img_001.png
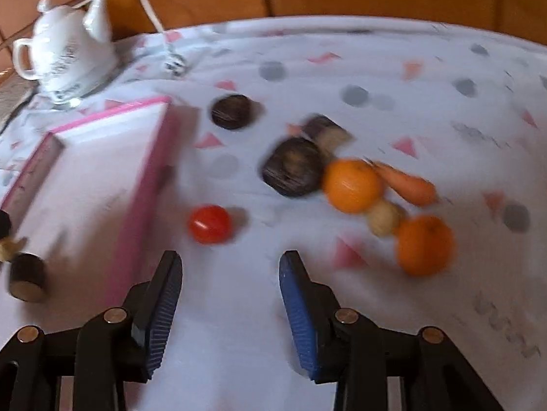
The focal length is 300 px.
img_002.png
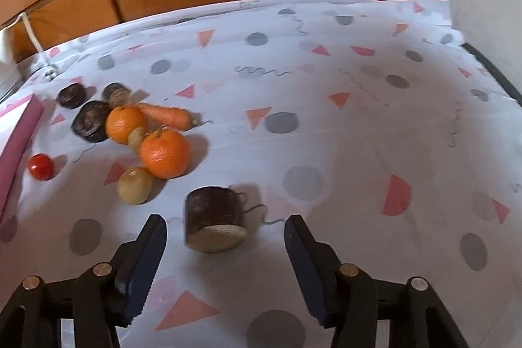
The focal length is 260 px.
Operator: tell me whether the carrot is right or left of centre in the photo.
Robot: left
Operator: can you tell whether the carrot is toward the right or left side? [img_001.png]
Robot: right
